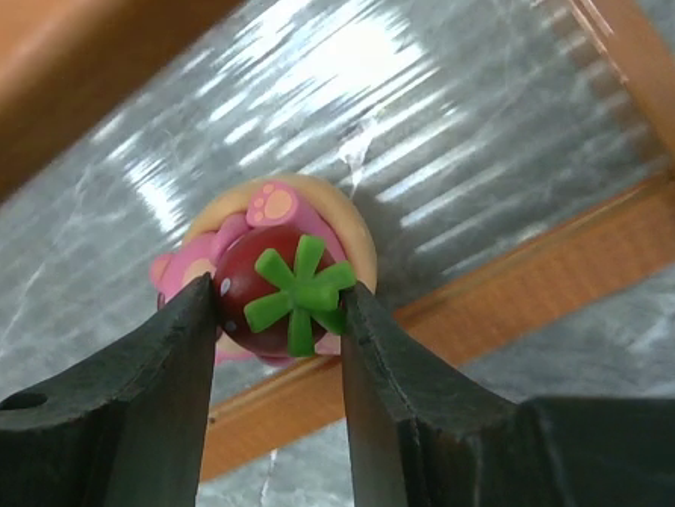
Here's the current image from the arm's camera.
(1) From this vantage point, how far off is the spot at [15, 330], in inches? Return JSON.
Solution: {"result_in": 9.7}
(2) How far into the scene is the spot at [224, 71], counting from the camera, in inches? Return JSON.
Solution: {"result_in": 8.0}
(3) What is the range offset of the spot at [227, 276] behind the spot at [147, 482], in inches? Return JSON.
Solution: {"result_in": 2.0}
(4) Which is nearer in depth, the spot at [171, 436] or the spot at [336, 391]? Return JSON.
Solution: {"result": "spot at [171, 436]"}
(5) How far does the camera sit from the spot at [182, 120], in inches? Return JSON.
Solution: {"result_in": 8.3}
